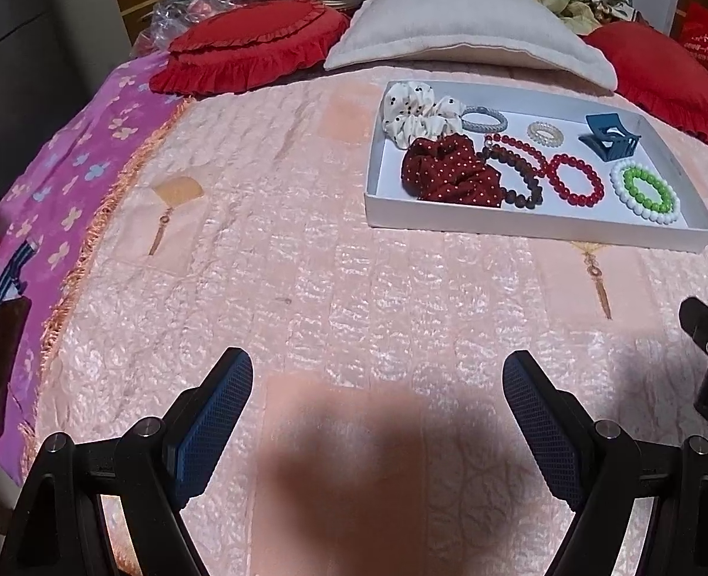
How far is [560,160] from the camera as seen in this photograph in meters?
0.298

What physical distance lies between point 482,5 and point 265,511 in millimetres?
606

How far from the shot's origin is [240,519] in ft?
0.560

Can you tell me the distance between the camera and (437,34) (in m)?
0.391

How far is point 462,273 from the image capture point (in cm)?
25.0

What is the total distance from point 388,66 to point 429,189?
0.292 metres

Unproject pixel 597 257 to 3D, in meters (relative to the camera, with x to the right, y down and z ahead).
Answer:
(0.195, -0.022, 0.243)

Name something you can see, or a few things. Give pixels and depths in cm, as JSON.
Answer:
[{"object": "shallow white tray", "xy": [535, 228], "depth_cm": 25.2}]

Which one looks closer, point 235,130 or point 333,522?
point 333,522

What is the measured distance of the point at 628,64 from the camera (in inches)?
14.85

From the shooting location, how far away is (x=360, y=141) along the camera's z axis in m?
0.346

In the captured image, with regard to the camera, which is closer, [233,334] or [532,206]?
[233,334]

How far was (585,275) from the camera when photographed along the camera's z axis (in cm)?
23.6

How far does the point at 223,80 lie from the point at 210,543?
542 millimetres

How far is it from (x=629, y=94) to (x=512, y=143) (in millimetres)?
314

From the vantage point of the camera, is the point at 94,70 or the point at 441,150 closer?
the point at 441,150

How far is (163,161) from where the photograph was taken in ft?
1.241

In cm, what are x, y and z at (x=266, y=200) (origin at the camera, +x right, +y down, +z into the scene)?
(-7.9, -7.8, 31.2)
